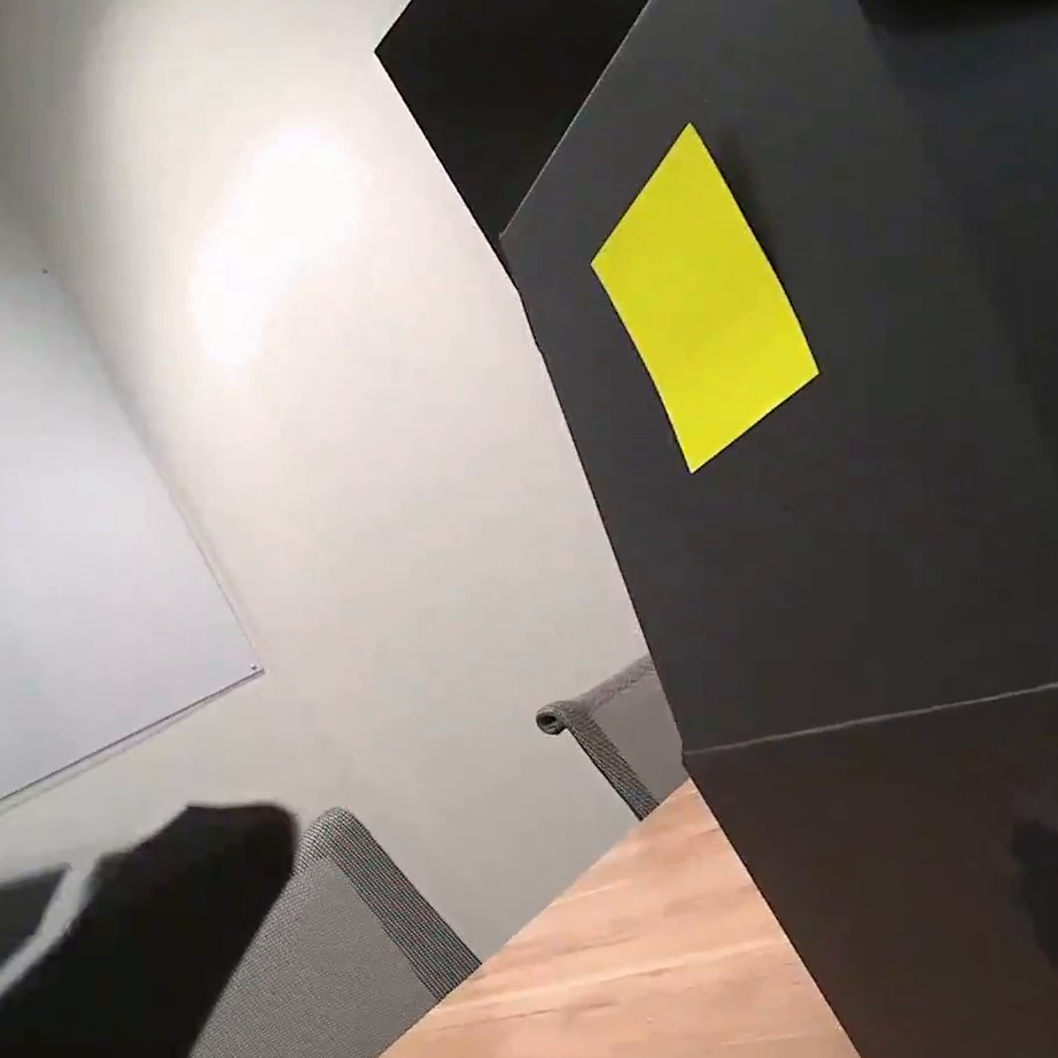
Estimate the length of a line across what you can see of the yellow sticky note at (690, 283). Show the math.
Real size ≈ 7.7 cm
Opposite edges: (644, 186), (756, 421)
Apparent size = √((756 − 644)² + (421 − 186)²) = 260 px
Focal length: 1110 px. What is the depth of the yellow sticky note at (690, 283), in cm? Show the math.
Depth = focal length × real size ÷ apparent size = 1110 × 7.7 ÷ 260 = 32.9 cm
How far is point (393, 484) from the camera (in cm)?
223.5
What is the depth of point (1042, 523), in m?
0.238
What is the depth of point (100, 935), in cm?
7.7
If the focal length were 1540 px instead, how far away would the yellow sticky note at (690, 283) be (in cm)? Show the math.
Depth = focal length × real size ÷ apparent size = 1540 × 7.7 ÷ 260 = 45.6 cm
